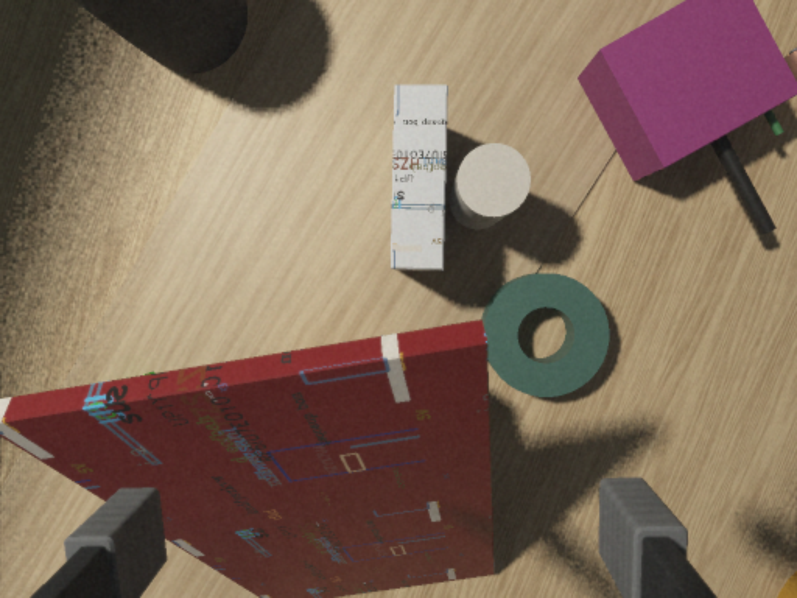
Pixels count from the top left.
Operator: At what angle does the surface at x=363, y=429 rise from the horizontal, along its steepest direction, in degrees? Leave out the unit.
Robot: 47
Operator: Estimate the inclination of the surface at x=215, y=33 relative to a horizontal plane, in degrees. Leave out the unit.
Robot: 88
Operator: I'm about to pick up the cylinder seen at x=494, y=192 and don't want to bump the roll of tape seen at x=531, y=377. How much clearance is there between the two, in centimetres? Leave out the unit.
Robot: 3.4
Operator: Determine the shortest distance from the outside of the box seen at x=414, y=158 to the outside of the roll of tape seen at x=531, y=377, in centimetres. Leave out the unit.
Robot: 3.5
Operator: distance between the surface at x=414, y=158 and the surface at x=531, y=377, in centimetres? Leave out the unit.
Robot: 14.0
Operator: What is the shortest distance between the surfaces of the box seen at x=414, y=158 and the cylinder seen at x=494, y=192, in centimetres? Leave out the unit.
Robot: 0.5
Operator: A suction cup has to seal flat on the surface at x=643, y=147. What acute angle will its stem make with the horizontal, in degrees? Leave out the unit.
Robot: 1
